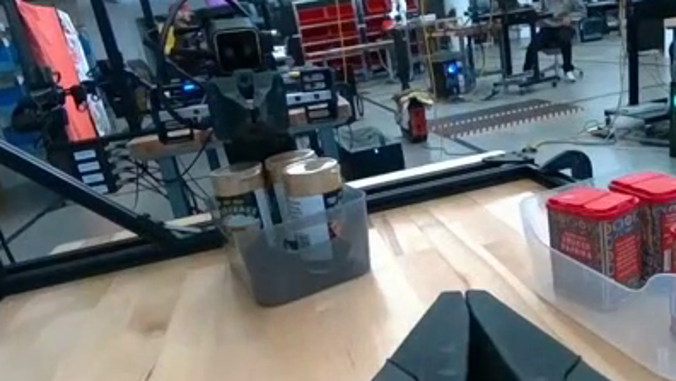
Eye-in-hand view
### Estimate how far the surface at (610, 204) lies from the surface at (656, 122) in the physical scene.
I get 3.887m.

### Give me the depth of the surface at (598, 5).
4.692m or so.

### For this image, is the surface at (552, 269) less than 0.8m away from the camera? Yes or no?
Yes

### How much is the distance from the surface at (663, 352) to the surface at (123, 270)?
I get 0.637m.

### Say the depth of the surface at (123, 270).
Looks like 0.748m.

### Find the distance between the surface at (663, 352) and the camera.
Close to 0.322m.

